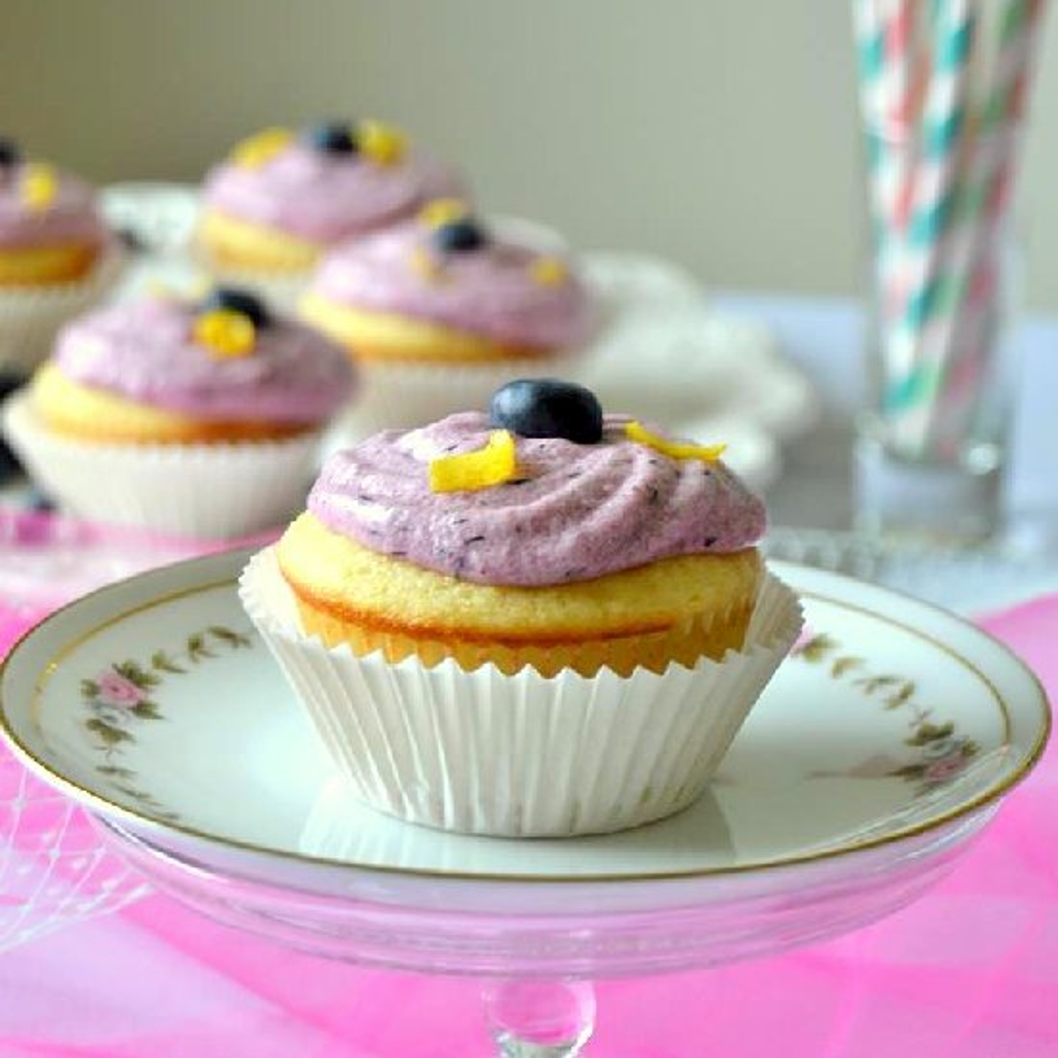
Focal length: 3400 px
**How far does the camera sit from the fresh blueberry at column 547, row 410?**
Roughly 430 mm.

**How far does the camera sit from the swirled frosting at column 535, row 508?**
Roughly 418 mm.

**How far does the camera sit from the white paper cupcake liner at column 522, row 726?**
Roughly 427 mm.

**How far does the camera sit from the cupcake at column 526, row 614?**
Roughly 421 mm.

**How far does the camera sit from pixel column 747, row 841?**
Roughly 417 mm.

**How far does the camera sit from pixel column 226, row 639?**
Roughly 459 mm.

